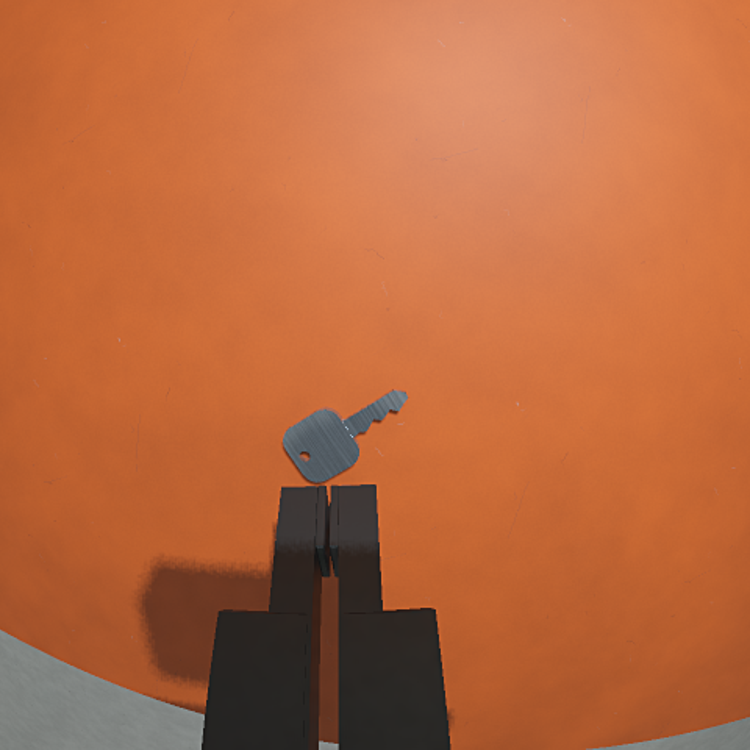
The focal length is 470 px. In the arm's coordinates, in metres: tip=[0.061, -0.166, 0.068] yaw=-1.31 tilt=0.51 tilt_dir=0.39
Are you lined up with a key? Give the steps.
Key: at (335, 436)
Where the gripper would land: (346, 450)
Error right in the picture ≈ -0.004 m
Error up in the picture ≈ 0.005 m
Picture right, in the arm's axes = (cos(yaw), sin(yaw)) = (cos(-1.31), sin(-1.31)) = (0.258, -0.966)
Picture up, in the arm's axes = (-sin(yaw), cos(yaw)) = (0.966, 0.258)
Move = error right × picture right + error up × picture up = -0.004 × (0.258, -0.966) + 0.005 × (0.966, 0.258) = (0.004, 0.005) m
New position = tip + move = (0.061, -0.166) + (0.004, 0.005) = (0.065, -0.161) m
Distance to move = √(0.004² + 0.005²) = 0.006 m
Lined up (within 0.02 m)? 0.006 < 0.02, so yes
